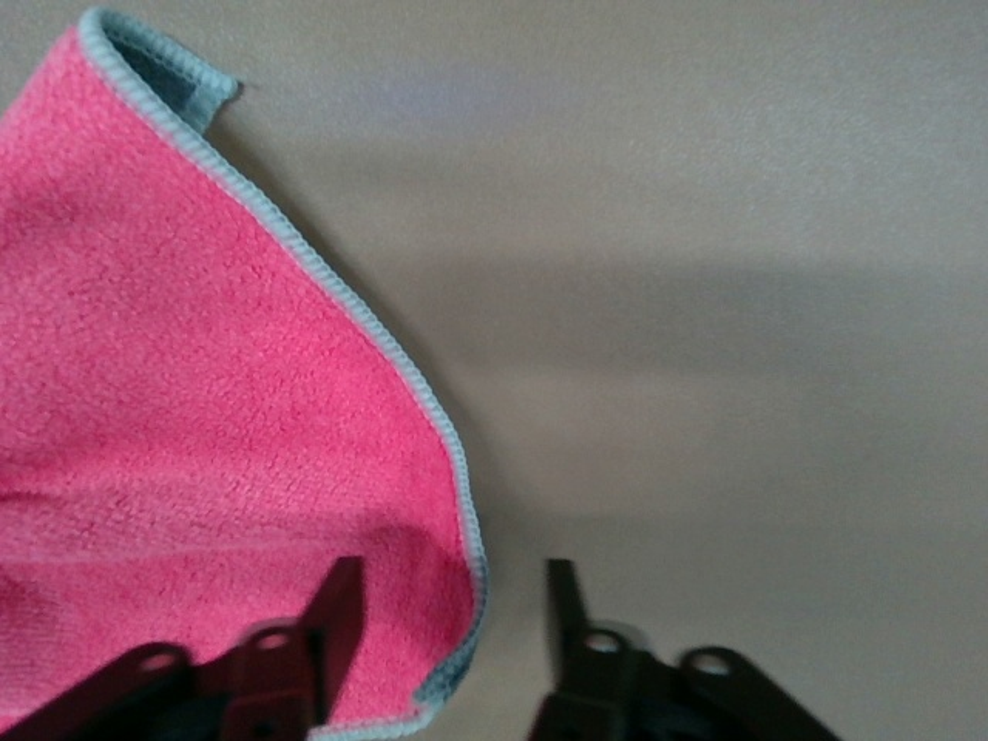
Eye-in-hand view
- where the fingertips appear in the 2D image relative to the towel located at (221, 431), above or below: below
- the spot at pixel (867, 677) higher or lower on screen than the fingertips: lower
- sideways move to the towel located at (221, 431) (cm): left 6
